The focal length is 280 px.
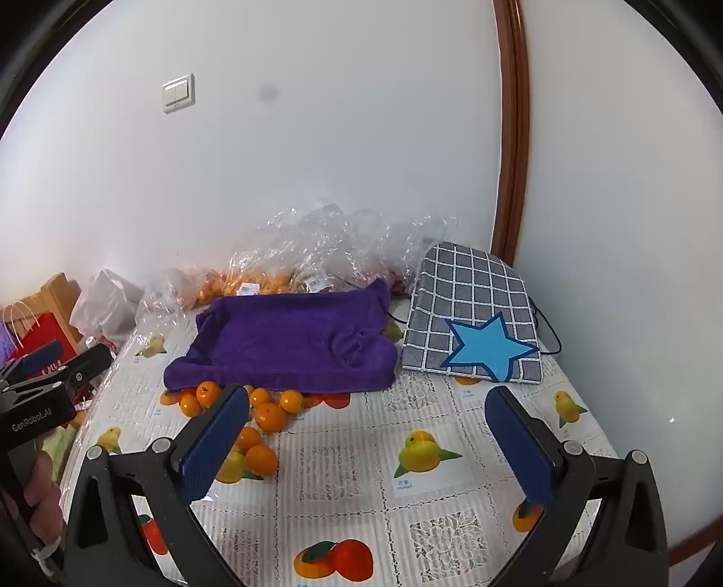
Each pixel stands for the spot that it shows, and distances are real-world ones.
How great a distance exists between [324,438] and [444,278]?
14.75 inches

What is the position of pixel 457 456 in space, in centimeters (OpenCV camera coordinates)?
(11.3, 18.6, 29.7)

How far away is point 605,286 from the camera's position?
368 mm

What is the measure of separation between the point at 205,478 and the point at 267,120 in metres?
0.65

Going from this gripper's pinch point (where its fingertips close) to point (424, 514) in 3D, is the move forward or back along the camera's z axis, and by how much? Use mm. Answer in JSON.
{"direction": "forward", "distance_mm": 110}

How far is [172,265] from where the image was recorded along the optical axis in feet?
2.09

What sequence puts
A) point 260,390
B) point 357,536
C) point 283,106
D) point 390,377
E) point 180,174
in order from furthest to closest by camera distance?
point 180,174
point 283,106
point 390,377
point 260,390
point 357,536

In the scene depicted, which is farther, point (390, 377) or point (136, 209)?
point (136, 209)

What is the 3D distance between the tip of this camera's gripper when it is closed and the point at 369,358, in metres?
0.30

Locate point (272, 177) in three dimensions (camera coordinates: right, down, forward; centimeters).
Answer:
(-21.8, -29.8, 56.4)

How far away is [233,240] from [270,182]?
177 millimetres

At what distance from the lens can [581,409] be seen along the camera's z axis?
0.33 metres

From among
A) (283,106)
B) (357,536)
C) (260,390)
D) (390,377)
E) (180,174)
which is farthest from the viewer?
(180,174)

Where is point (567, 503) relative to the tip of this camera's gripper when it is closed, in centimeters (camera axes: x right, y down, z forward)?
(4.8, 1.2, -8.7)

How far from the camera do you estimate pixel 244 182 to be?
0.56m

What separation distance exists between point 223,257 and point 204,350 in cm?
31.0

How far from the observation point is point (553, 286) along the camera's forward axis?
1.723ft

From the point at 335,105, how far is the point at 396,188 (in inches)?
9.76

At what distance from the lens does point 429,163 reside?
0.59 metres

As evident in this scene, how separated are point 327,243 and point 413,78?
443 mm

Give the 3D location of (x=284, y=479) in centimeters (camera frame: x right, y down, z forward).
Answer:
(-9.9, 20.7, 27.8)

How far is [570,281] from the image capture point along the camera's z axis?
47.0 cm

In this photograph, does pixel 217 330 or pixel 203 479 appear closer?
pixel 203 479

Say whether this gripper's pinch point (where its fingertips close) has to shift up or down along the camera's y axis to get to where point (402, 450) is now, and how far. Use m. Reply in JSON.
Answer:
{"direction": "down", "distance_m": 0.143}

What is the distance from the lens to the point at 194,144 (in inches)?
18.87

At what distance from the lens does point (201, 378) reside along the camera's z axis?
38.2cm

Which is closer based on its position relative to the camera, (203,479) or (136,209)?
(203,479)
